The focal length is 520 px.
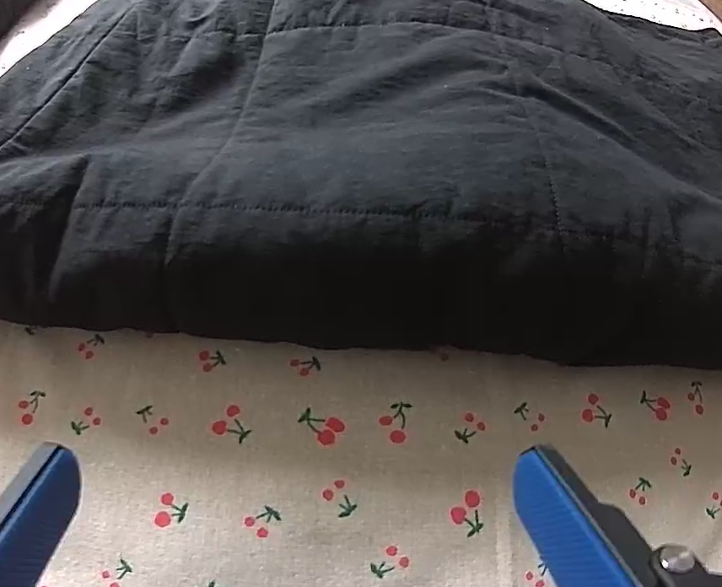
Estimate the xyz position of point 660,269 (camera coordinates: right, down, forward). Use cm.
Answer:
(12.5, -1.0, 19.0)

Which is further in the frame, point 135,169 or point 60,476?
point 135,169

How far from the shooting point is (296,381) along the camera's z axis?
0.211 m

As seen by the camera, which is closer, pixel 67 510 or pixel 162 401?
pixel 67 510

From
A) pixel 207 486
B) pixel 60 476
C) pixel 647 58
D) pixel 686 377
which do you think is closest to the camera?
pixel 60 476

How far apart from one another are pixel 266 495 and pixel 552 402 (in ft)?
0.414

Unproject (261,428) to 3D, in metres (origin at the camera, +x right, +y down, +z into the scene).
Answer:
(-0.038, 0.053, 0.198)

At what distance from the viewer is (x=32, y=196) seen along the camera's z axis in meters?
0.188

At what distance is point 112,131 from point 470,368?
216 millimetres

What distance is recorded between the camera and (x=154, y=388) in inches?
8.00

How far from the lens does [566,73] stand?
26.8cm

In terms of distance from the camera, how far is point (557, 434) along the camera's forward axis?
20.6cm

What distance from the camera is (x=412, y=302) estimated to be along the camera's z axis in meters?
0.190

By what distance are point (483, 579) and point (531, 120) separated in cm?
19.7

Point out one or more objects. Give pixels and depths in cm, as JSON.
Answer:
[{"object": "folded black quilted coat", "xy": [383, 170], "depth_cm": 19.8}, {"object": "cherry-print sheet", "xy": [282, 534], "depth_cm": 17.4}]

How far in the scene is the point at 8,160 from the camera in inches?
8.16

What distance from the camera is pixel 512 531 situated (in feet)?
0.593

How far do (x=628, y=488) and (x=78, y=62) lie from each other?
0.376 m
